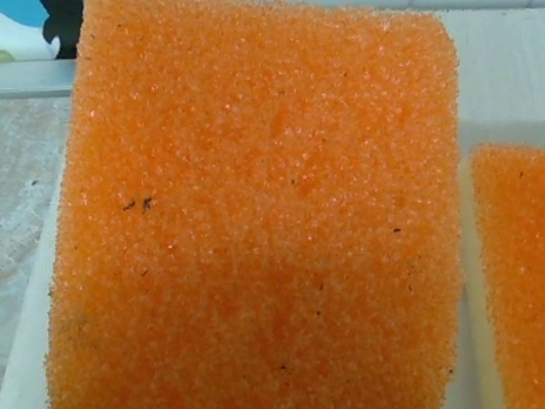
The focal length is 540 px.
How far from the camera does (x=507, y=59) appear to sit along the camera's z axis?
195 mm

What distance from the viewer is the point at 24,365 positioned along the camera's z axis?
0.483 feet

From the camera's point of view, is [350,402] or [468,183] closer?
[350,402]

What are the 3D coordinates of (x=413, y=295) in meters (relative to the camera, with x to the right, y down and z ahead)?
(0.022, 0.014, 0.084)

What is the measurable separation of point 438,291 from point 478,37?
0.144 m

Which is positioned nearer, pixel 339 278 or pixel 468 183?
pixel 339 278

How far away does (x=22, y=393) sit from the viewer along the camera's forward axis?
0.143 m

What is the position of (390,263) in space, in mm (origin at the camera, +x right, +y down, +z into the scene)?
(18, 9, 85)

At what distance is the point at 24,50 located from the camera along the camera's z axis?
0.318 metres

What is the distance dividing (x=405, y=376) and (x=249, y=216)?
0.033 m

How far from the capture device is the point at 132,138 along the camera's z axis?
0.279ft

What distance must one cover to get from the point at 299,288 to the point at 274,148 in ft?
0.074

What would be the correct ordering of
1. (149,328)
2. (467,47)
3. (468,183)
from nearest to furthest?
1. (149,328)
2. (468,183)
3. (467,47)

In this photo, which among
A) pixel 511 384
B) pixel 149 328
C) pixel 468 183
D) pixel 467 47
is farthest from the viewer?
pixel 467 47

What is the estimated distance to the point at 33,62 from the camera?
0.317 metres

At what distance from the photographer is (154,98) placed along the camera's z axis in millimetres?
87

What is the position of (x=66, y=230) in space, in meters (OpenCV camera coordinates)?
(-0.032, 0.004, 0.082)

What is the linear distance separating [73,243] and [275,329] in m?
0.034

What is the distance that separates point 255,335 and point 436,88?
52mm

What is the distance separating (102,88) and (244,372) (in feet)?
0.165

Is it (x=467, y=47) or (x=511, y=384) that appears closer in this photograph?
(x=511, y=384)

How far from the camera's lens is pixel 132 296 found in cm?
7.9

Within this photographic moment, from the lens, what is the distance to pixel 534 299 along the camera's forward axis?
134 millimetres
